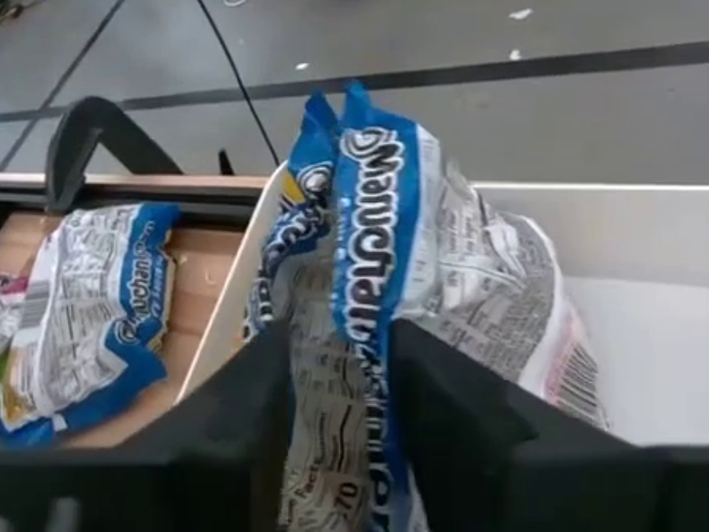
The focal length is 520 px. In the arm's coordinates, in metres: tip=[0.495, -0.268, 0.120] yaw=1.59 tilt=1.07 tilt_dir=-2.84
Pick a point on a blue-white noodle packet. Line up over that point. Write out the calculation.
Blue-white noodle packet: at (404, 247)
Where the gripper would land: (345, 336)
Gap right in the image ≈ 0.016 m
Gap up in the image ≈ 0.017 m
Image right, in the arm's axes = (cos(yaw), sin(yaw)) = (cos(1.59), sin(1.59)) = (-0.019, 1.000)
Image up, in the arm's axes = (-sin(yaw), cos(yaw)) = (-1.000, -0.019)
Move = gap right × image right + gap up × image up = 0.016 × (-0.019, 1.000) + 0.017 × (-1.000, -0.019) = (-0.017, 0.016) m
Target = tip + move = (0.495, -0.268) + (-0.017, 0.016) = (0.478, -0.252) m
Distance to move = √((-0.017)² + 0.016²) = 0.023 m
Lined up before the move (within 0.02 m)? 0.023 ≥ 0.02, so no
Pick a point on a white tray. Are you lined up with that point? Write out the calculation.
White tray: at (681, 304)
Where the gripper would land: (345, 336)
Gap right in the image ≈ 0.088 m
Gap up in the image ≈ 0.046 m
Image right, in the arm's axes = (cos(yaw), sin(yaw)) = (cos(1.59), sin(1.59)) = (-0.019, 1.000)
Image up, in the arm's axes = (-sin(yaw), cos(yaw)) = (-1.000, -0.019)
Move = gap right × image right + gap up × image up = 0.088 × (-0.019, 1.000) + 0.046 × (-1.000, -0.019) = (-0.048, 0.087) m
Target = tip + move = (0.495, -0.268) + (-0.048, 0.087) = (0.447, -0.181) m
Distance to move = √((-0.048)² + 0.087²) = 0.099 m
Lined up (within 0.02 m)? 0.099 ≥ 0.02, so no
